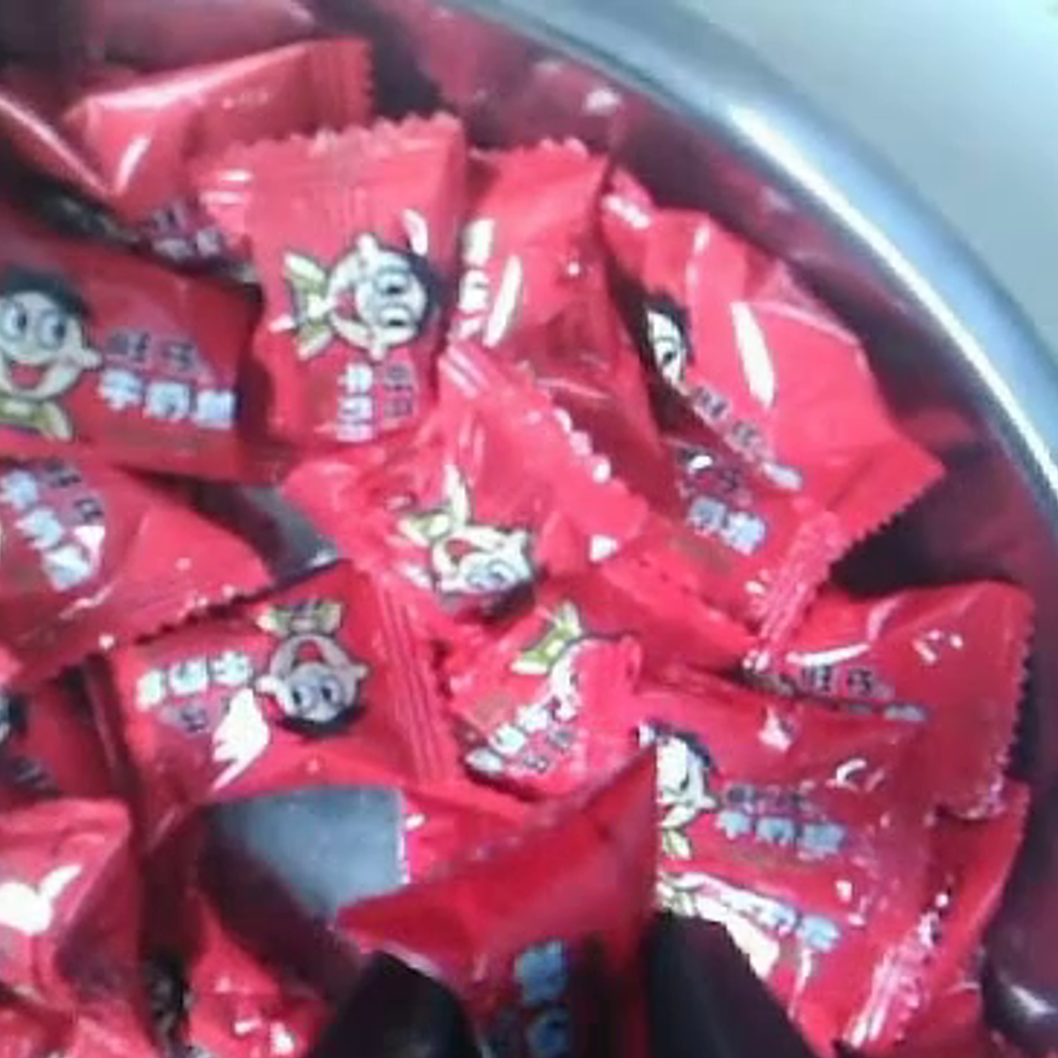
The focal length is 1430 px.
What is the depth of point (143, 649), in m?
0.166
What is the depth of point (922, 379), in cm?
14.3
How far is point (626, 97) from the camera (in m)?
0.135
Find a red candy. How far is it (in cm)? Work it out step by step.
Location: (347, 216)
Opposite edges: (326, 132), (380, 435)
Apparent size = sqrt((380 - 326)^2 + (435 - 132)^2) = 308 px
Physical size: about 3.2 cm
Depth = focal length * physical size / apparent size = 1430 * 3.2 / 308 = 14.9 cm
